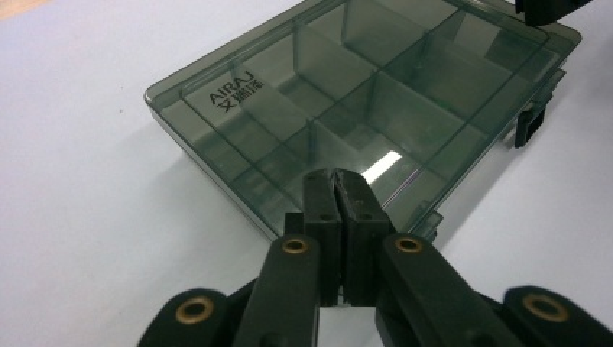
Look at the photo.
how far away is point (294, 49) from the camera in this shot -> Around 10.4 in
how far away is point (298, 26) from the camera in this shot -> Around 10.2 in
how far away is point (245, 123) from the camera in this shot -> Around 9.3 in
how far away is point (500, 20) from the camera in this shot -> Around 9.6 in
